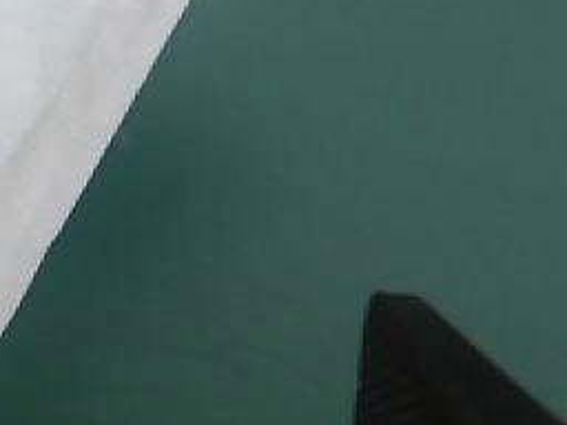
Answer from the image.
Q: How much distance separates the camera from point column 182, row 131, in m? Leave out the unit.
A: 0.253
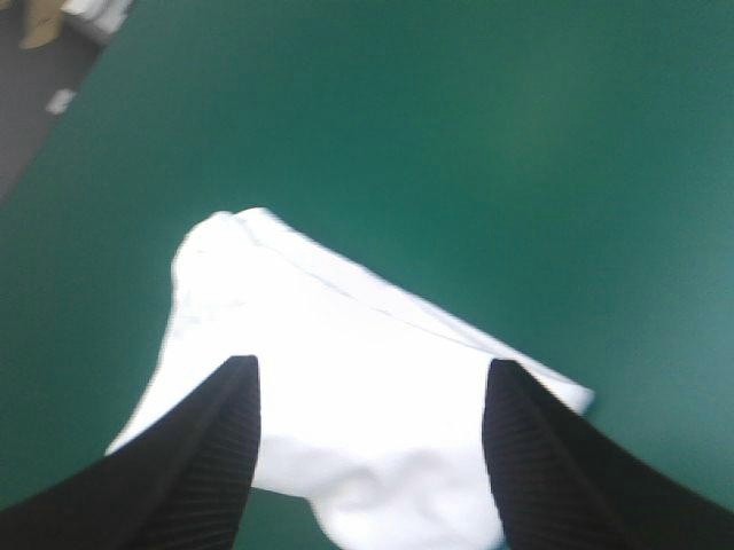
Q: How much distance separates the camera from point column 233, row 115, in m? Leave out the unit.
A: 0.474
